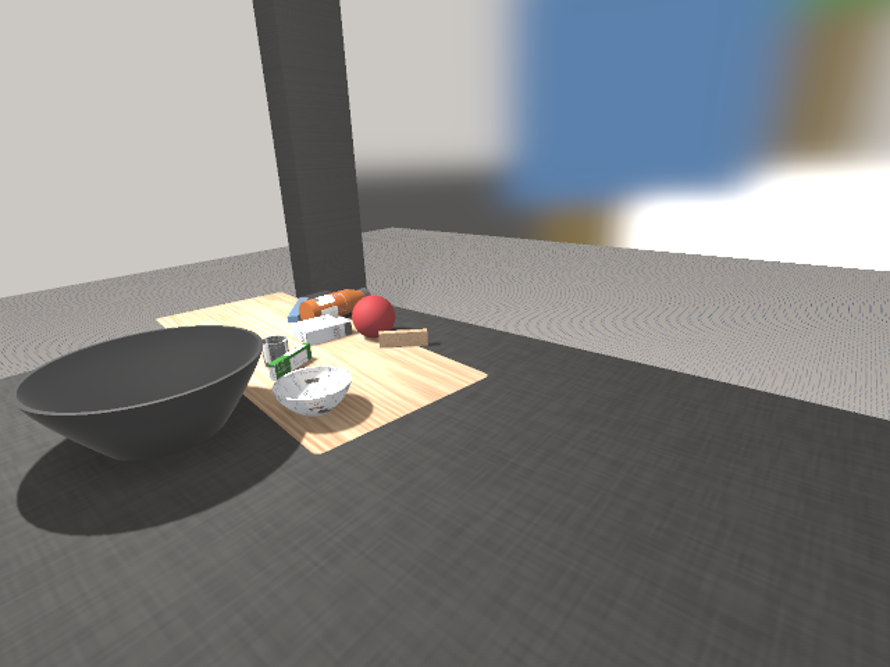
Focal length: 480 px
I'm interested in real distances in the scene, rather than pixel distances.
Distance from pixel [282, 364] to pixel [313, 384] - 8.1 centimeters
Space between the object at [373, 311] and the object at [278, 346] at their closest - 10.5 centimeters
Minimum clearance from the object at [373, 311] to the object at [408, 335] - 1.0 centimeters
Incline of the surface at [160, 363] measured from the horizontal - 57 deg
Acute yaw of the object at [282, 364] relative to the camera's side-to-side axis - 70 deg
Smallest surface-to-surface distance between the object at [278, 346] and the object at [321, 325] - 4.7 centimeters
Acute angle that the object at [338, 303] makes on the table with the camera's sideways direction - 51 deg
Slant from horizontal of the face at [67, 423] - 65 deg
